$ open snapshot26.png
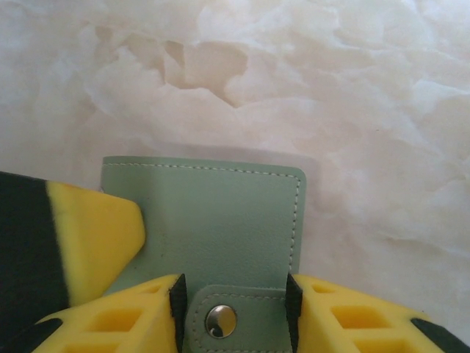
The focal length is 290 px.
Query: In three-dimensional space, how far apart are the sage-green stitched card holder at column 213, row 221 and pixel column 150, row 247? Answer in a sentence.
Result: The actual distance between the sage-green stitched card holder at column 213, row 221 and pixel column 150, row 247 is close to 2.5 cm.
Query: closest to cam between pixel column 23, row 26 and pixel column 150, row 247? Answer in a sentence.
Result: In this photo, of pixel column 23, row 26 and pixel column 150, row 247, the one closer to the camera is pixel column 150, row 247.
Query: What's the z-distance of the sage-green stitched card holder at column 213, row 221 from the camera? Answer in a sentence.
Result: The depth of the sage-green stitched card holder at column 213, row 221 is 10.4 cm.
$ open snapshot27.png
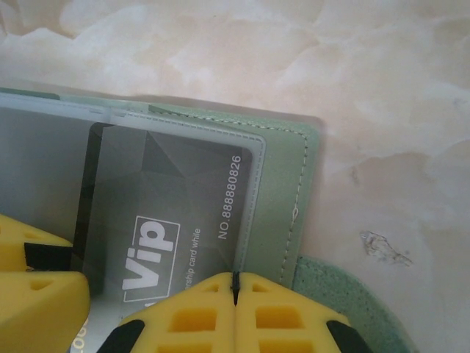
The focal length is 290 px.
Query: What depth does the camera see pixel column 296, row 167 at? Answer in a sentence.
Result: Seen from the camera, pixel column 296, row 167 lies at a depth of 9.1 cm.
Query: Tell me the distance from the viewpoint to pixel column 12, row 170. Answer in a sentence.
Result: By my estimate, pixel column 12, row 170 is 10.6 cm from the camera.
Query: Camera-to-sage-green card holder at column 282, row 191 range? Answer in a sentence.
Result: The depth of the sage-green card holder at column 282, row 191 is 9.1 cm.
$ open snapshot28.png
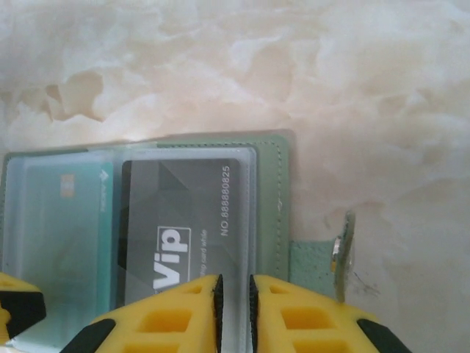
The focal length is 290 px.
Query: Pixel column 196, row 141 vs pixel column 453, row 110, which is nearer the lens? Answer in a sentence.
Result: Of pixel column 453, row 110 and pixel column 196, row 141, the one nearer the lens is pixel column 453, row 110.
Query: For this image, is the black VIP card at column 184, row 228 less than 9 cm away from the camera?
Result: No.
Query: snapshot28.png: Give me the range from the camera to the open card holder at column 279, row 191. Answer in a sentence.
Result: The distance from the camera to the open card holder at column 279, row 191 comes out to 11.7 cm.
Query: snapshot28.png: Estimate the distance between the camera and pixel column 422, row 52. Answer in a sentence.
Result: Measured from the camera, pixel column 422, row 52 is 10.5 cm away.
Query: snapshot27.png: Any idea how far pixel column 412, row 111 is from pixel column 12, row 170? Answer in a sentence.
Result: The distance from pixel column 412, row 111 to pixel column 12, row 170 is 13.9 cm.
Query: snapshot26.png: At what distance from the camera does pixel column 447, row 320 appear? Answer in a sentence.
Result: The estimated depth of pixel column 447, row 320 from the camera is 10.4 cm.
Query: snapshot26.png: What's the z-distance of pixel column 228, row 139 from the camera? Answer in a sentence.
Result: The depth of pixel column 228, row 139 is 12.2 cm.
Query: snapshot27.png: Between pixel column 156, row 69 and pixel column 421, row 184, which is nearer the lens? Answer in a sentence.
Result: Looking at pixel column 421, row 184 and pixel column 156, row 69, what sits nearer the lens is pixel column 421, row 184.
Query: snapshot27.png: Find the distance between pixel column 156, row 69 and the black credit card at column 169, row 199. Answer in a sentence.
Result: Measured point to point, pixel column 156, row 69 and the black credit card at column 169, row 199 are 4.9 cm apart.
